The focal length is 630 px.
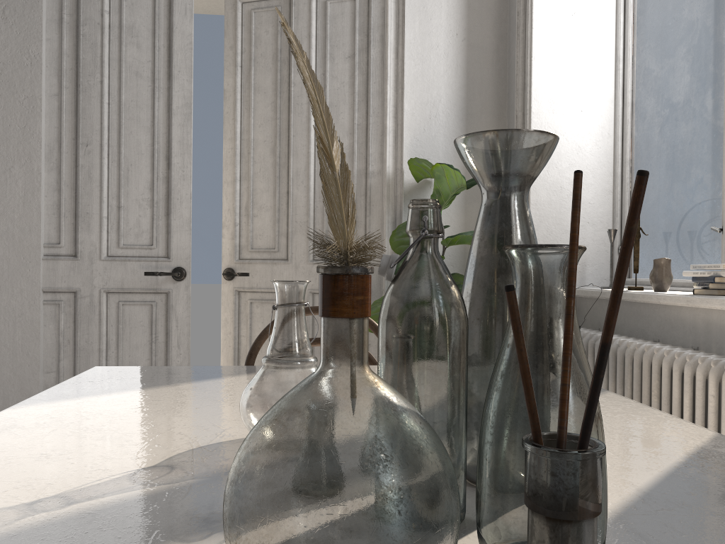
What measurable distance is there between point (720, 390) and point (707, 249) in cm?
70

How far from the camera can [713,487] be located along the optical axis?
691mm

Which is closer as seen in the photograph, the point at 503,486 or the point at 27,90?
the point at 503,486

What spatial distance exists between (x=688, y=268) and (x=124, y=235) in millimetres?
2845

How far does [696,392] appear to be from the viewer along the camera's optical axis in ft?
6.69

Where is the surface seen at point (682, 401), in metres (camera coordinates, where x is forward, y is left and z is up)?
(2.23, -1.14, -0.44)

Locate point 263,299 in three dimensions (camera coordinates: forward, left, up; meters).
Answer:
(3.84, 0.61, -0.14)

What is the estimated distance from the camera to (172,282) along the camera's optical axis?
348cm

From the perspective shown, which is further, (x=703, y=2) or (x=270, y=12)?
(x=270, y=12)

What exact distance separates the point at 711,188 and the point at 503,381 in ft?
8.43

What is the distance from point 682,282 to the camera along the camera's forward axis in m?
2.78

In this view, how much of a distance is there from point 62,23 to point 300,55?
356 cm

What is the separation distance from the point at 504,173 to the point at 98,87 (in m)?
3.31

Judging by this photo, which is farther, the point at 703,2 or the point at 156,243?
the point at 156,243

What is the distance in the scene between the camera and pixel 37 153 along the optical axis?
3.38 metres

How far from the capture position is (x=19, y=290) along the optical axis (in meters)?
3.37

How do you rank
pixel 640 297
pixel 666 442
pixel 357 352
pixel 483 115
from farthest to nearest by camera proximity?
pixel 483 115 > pixel 640 297 > pixel 666 442 > pixel 357 352

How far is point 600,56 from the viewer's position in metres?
3.32

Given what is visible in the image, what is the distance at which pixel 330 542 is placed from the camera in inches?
13.5

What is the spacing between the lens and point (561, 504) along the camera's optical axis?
0.81ft

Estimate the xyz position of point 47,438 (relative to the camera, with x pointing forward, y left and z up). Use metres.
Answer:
(0.85, 0.43, -0.22)

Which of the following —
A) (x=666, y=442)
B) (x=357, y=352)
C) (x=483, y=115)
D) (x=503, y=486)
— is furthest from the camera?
(x=483, y=115)

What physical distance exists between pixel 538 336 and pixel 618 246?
3.09 metres
